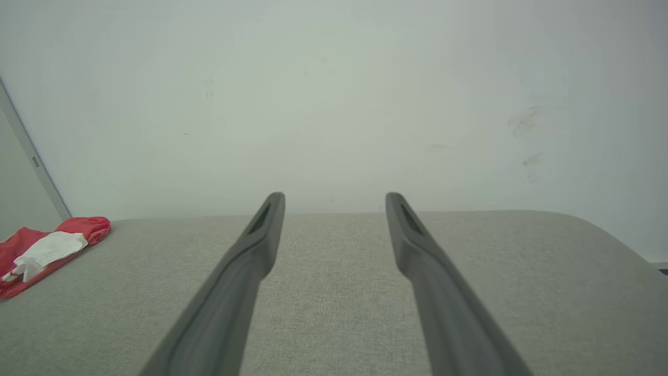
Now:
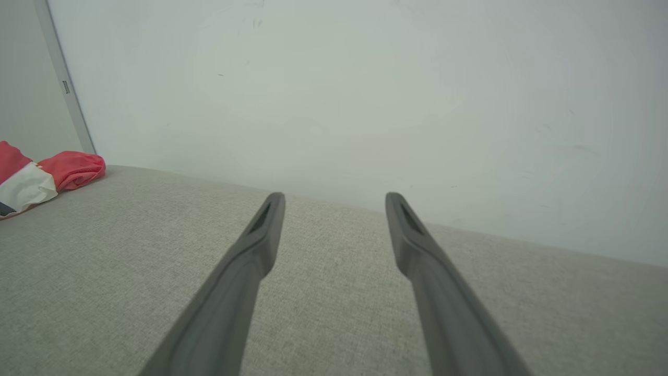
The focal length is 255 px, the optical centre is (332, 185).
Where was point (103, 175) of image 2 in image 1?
[111, 230]
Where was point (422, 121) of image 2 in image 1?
[341, 148]
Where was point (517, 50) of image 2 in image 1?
[386, 97]
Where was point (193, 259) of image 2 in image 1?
[214, 262]
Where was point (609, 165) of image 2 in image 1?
[457, 156]
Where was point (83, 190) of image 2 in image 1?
[105, 244]
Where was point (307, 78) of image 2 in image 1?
[256, 129]
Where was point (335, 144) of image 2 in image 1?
[285, 173]
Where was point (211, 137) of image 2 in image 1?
[185, 183]
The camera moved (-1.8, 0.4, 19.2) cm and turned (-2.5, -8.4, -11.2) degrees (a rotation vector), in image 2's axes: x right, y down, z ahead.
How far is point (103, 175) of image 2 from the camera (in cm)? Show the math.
In image 1: (111, 230)
Lens distortion: too large to triangulate
Estimated depth: about 43.1 cm
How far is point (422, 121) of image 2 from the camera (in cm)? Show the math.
In image 1: (341, 148)
Lens distortion: small
Without the rotation = (341, 148) rotated by (2.5, 8.4, 11.2) degrees = (387, 142)
Disparity in x = 387 - 422 = -35 px
Pixels from centre = 387 - 332 = 55 px
Depth = (focal length * move right - pixels from centre * move ahead) / disparity = (255 * (-1.8) - 55 * 19.2) / (-35) = (-459 - 1056) / (-35) = -1515 / (-35) = 43.3 cm
